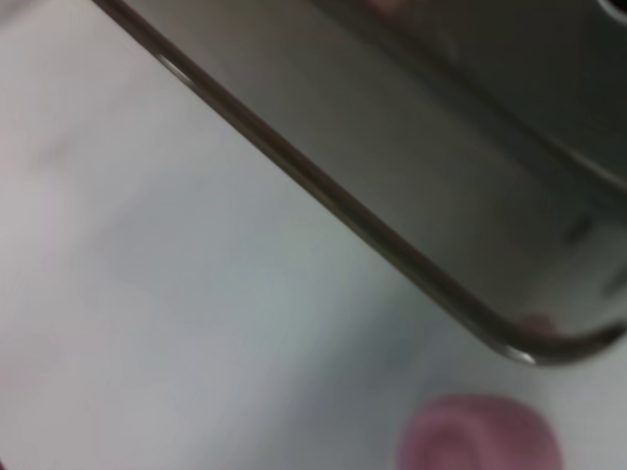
Operator: How far back from the lens is point <154, 305>, in inches?
Robot: 13.8 inches
Operator: how far between point <97, 428> and point <251, 213>
[inches]
Robot: 5.3 inches
Operator: Could you work out the distance between point <264, 430> and point <236, 339>, in inches?
Robot: 1.8 inches
Operator: If I'm looking through this camera, how far away is point <251, 213>, in inches?
Robot: 14.0 inches
